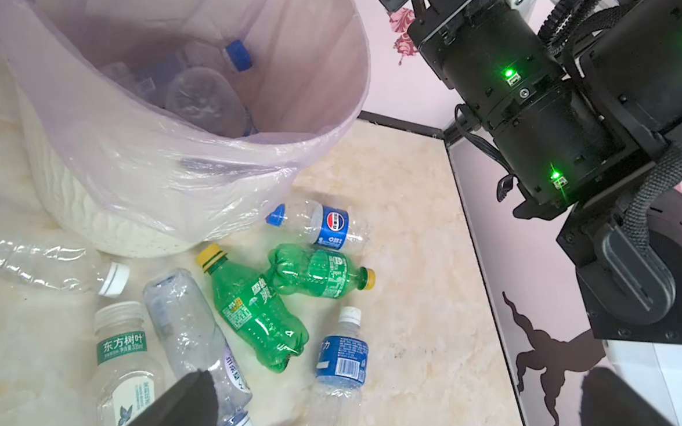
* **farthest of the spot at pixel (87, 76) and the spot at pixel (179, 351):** The spot at pixel (179, 351).
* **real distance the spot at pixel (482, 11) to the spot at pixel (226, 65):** 37.7 cm.
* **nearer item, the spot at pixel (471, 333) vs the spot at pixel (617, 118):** The spot at pixel (617, 118).
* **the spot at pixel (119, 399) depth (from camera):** 39.0 cm.
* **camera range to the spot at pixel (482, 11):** 20.2 cm.
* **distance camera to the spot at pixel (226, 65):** 50.0 cm.
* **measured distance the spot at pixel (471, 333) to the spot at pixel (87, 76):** 69.6 cm.
